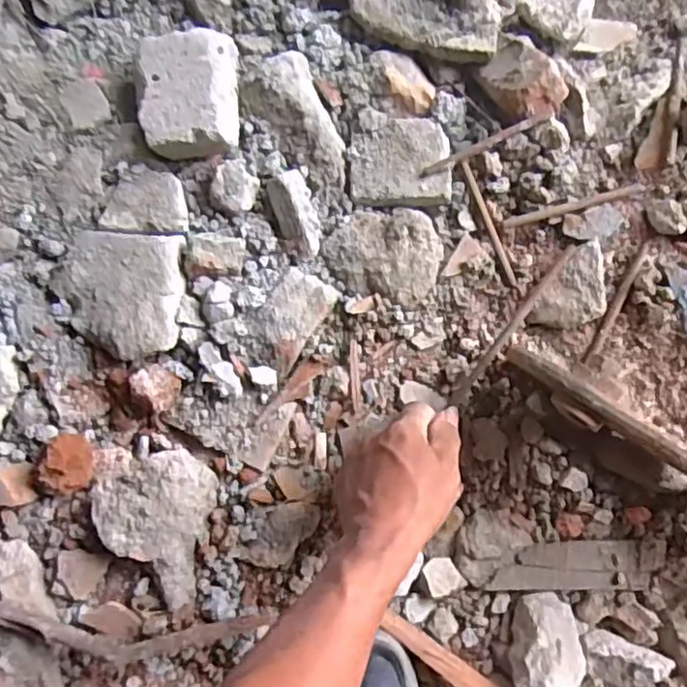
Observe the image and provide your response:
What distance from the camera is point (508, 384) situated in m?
0.509

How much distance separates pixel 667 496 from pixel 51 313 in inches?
19.97

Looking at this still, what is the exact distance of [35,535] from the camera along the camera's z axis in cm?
51.8

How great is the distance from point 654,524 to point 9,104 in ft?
2.084

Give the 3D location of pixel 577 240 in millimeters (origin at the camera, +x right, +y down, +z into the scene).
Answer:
(189, -83, 525)

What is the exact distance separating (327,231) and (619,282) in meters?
0.241

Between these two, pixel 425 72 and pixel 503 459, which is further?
pixel 425 72

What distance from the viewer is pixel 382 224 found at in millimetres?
528

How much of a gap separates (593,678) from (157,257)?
0.475 metres

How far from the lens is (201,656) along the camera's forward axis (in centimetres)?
50.7

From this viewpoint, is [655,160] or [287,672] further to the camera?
[655,160]

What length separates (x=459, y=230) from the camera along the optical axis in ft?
1.743

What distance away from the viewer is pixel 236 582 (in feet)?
1.665

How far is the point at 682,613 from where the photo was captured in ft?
1.649

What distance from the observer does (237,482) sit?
1.671 feet

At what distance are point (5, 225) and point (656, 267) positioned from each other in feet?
1.764

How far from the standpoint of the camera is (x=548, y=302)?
51.5 centimetres

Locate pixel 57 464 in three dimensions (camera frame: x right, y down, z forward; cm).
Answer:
(-21.3, 9.1, 48.3)

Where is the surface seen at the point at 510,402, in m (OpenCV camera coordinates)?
(0.131, 0.046, 0.509)

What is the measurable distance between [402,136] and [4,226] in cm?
34.4

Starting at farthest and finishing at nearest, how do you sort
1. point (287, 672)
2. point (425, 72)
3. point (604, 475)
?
point (425, 72), point (604, 475), point (287, 672)

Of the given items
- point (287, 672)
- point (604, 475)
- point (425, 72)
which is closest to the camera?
point (287, 672)
